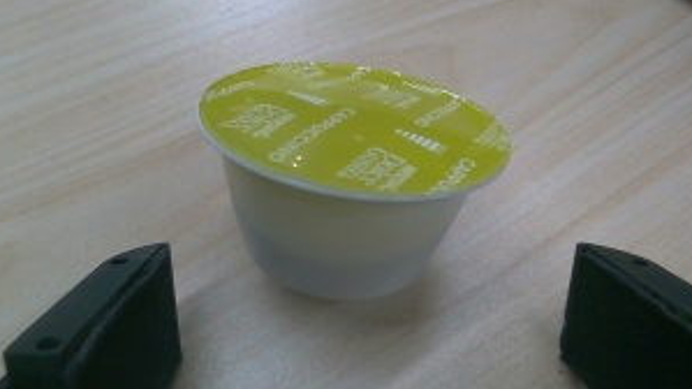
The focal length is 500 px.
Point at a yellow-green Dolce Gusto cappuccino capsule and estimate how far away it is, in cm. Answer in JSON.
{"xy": [357, 149], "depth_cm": 8.0}
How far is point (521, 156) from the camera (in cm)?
12.7
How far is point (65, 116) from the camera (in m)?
0.13
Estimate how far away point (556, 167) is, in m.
0.12
